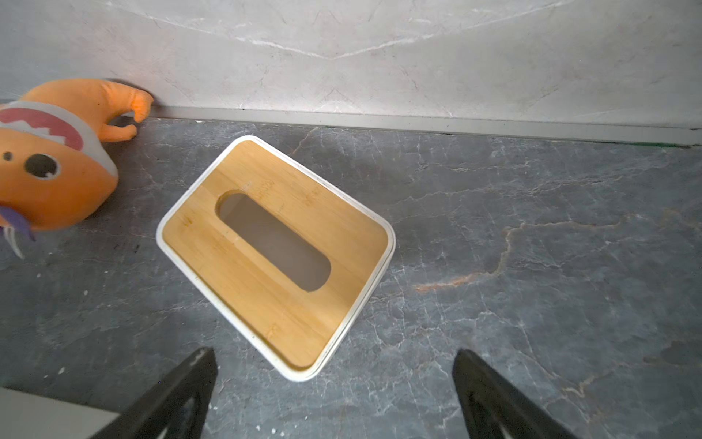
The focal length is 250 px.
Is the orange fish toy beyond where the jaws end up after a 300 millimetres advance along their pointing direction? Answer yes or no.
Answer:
No
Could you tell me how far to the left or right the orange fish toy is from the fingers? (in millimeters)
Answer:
Left by 281 millimetres
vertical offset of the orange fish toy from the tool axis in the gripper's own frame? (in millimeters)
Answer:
Up by 23 millimetres
